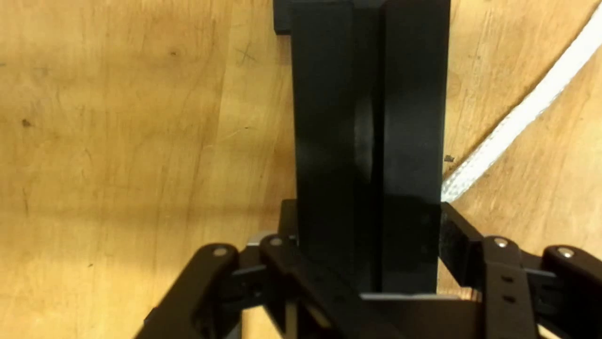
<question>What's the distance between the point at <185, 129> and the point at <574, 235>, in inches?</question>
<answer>10.6</answer>
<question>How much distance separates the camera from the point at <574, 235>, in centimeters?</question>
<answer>23.6</answer>
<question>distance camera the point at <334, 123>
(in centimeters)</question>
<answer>13.8</answer>
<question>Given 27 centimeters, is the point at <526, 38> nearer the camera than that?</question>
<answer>yes</answer>
